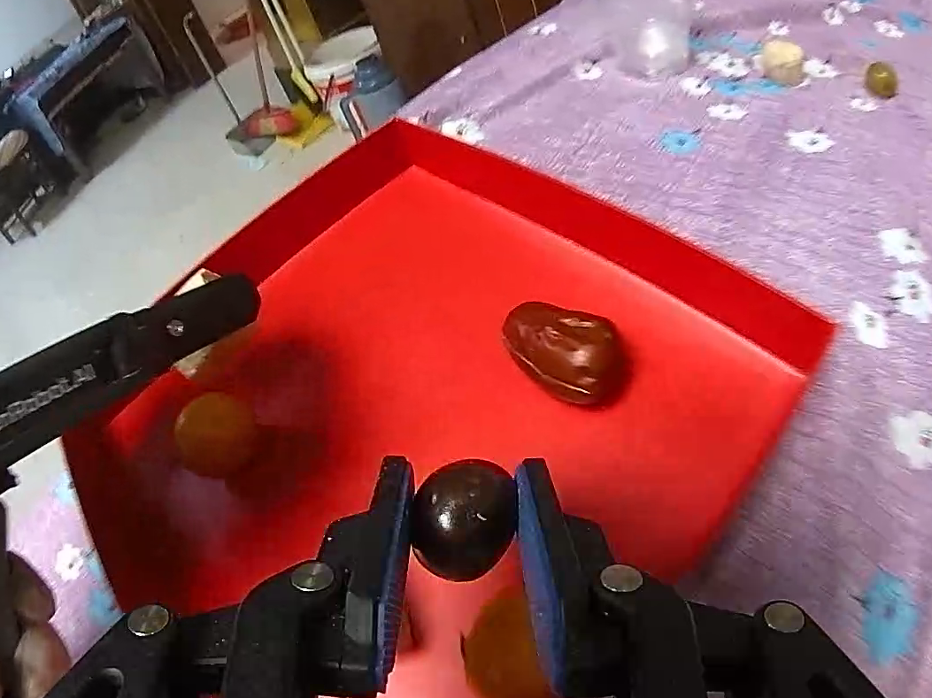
Prompt: Going from the bottom of the image toward the top, which do you get to later: the red date or the small dark round fruit at (463,520)?
Response: the red date

Prompt: Flicking between left and right images of a stereo camera here, which would appear to jump more: the red date or the small dark round fruit at (463,520)?
Response: the small dark round fruit

